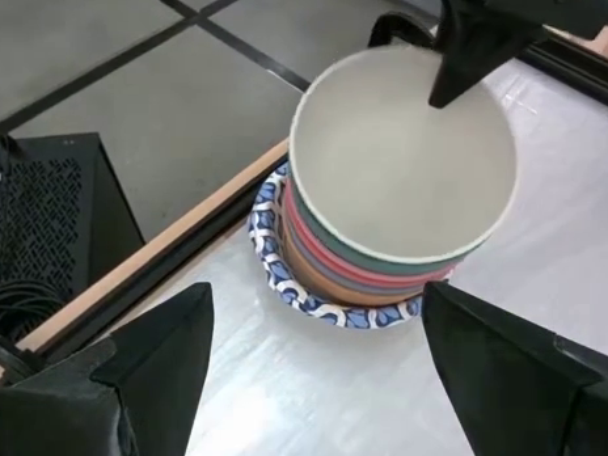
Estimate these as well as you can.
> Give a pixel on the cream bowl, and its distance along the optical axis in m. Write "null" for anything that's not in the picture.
(401, 155), 0.341m
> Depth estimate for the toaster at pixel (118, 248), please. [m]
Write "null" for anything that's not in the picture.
null
